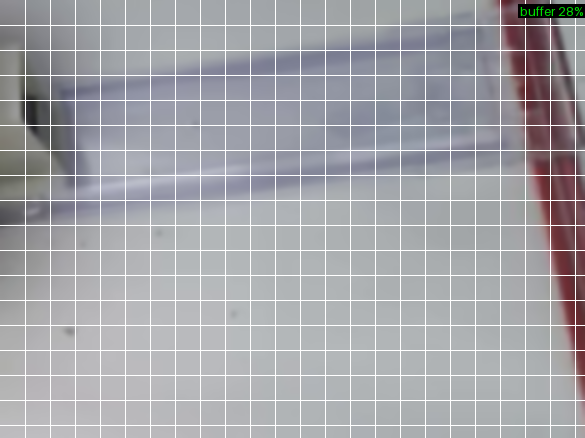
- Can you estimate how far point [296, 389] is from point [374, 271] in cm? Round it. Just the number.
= 3
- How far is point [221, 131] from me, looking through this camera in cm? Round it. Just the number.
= 26
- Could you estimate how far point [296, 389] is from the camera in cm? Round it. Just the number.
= 24
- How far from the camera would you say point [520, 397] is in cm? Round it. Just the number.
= 24
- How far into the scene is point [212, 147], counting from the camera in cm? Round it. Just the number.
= 26
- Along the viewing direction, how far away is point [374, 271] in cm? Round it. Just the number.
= 25
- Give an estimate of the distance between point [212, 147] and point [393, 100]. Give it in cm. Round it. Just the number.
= 5
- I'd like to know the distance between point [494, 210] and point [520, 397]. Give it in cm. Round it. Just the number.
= 4
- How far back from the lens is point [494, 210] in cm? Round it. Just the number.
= 26
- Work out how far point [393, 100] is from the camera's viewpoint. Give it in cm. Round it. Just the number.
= 26
